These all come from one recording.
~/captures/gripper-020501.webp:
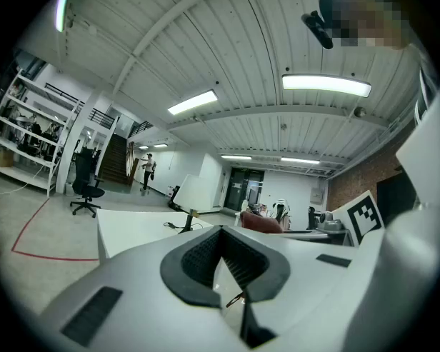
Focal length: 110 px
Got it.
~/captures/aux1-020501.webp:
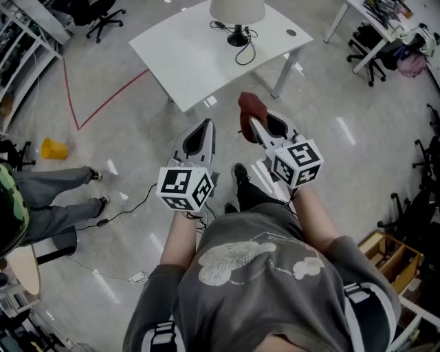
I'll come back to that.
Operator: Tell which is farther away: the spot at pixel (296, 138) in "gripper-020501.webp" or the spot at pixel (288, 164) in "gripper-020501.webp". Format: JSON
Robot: {"result": "spot at pixel (288, 164) in \"gripper-020501.webp\""}
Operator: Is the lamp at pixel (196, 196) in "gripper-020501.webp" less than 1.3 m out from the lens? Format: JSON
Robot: {"result": true}
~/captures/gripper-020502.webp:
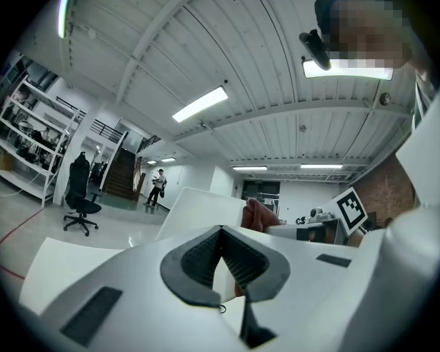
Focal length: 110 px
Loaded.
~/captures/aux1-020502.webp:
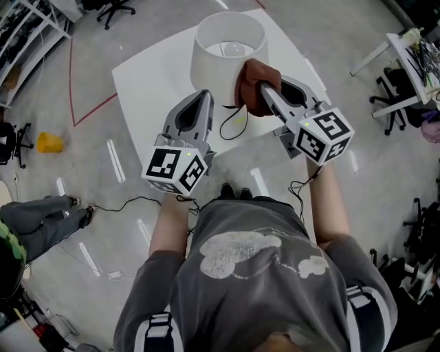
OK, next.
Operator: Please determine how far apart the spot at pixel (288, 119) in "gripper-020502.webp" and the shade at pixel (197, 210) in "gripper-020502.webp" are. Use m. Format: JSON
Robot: {"result_m": 2.47}
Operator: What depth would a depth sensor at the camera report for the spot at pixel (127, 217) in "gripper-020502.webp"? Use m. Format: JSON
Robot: {"result_m": 2.30}
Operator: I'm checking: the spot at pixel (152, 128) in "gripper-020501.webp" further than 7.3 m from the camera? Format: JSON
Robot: {"result": false}
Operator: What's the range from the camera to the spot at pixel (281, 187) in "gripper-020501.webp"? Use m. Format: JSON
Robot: {"result_m": 4.54}
